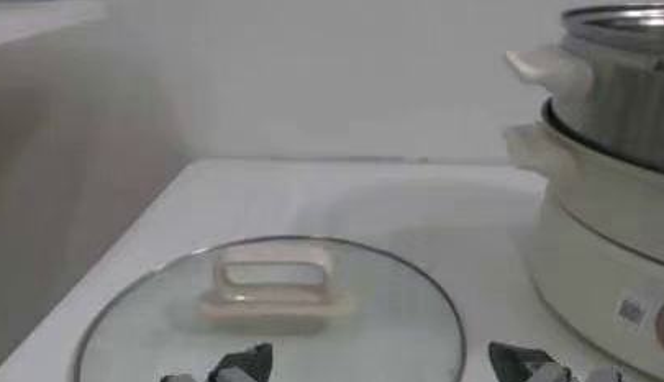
**Please tell me the depth of the spot at [56, 372] as seen from the camera. Give it in meters. Round it.**
0.38 metres

**Please report the distance between the lens and the spot at [59, 7]. Give it in meters. Round it.**
0.56 metres

**So how far away from us is the spot at [471, 25] in this picture (meters)? Round it.**
0.67 metres

**Tell me the distance between the camera and the spot at [364, 97]. Give it in meters. Round it.**
0.71 metres

**How far does the spot at [50, 127] lie from the point of view of this shot (meters)? Round it.**
0.77 metres

